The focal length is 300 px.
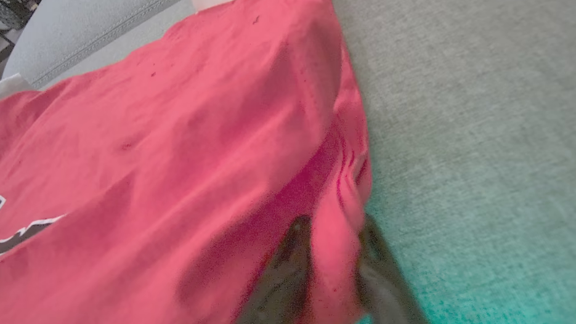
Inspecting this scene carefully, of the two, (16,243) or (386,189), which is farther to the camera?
(16,243)

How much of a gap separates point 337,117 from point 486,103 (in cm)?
5.3

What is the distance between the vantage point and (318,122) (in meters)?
0.097

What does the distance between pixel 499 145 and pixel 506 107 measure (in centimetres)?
1.6

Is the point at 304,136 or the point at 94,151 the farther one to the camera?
the point at 94,151

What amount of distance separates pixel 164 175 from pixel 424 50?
0.113 metres

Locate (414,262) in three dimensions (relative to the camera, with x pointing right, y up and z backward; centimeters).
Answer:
(3.8, -3.0, -8.4)

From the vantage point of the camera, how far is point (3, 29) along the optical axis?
272.4cm

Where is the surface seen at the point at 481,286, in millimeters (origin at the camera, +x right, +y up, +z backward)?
(53, -34, -74)

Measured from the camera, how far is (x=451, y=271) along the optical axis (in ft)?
0.260

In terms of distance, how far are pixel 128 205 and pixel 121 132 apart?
0.057 m

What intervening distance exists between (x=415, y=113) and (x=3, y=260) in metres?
0.184

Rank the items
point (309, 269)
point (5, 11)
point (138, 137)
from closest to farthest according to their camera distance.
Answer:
point (309, 269) → point (138, 137) → point (5, 11)

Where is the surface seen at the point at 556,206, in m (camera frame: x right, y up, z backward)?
(0.077, -0.012, -0.076)

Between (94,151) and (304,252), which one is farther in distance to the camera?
(94,151)

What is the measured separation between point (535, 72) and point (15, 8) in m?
3.471

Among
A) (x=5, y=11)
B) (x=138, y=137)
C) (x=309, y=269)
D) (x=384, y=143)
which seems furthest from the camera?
(x=5, y=11)

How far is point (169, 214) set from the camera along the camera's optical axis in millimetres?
99

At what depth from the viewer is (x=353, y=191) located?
0.292 ft

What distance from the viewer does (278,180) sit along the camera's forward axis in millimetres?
93

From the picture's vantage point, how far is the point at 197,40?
19.7cm

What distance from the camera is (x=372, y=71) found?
0.433 feet

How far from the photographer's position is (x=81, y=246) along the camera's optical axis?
0.125m
